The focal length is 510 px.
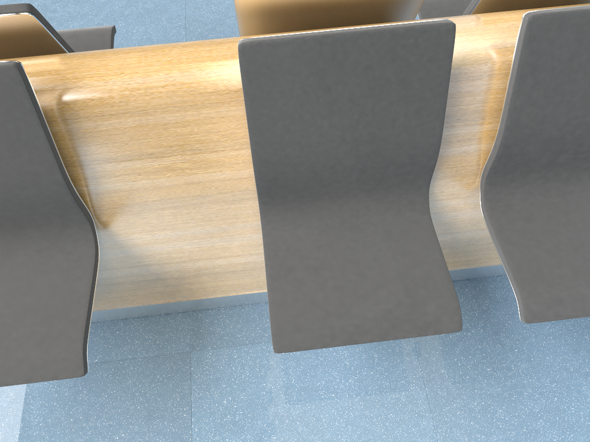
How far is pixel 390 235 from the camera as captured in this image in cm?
145

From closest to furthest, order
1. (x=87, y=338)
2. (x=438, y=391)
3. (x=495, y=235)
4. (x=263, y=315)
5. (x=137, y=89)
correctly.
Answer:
1. (x=137, y=89)
2. (x=87, y=338)
3. (x=495, y=235)
4. (x=438, y=391)
5. (x=263, y=315)

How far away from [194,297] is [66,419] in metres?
0.53

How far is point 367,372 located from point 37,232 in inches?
42.5

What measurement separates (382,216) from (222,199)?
0.46 metres

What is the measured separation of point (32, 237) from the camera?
56.4 inches

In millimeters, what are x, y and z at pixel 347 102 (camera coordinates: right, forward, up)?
(126, 1226, 285)

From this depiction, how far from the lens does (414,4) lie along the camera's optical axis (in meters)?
1.35

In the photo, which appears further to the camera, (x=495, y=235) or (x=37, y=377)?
(x=495, y=235)

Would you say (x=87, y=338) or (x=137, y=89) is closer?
(x=137, y=89)

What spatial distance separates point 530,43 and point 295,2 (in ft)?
1.87

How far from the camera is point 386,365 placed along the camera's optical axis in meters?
1.65

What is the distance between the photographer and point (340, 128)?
1.27 metres

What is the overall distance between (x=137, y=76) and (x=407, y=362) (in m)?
1.18

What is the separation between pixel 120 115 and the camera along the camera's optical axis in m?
1.26

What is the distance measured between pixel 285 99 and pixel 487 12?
68cm

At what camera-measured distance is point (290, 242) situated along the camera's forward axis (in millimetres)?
1447

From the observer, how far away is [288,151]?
1.29 m

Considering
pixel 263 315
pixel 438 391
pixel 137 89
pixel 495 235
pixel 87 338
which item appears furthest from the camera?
pixel 263 315

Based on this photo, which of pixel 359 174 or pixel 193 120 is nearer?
pixel 193 120

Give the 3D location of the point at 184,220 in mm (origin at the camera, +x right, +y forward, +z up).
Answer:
(-325, 1498, 1)

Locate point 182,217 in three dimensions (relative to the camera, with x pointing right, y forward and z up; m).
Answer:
(-0.33, 1.49, 0.01)

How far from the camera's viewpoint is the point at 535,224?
1457 mm
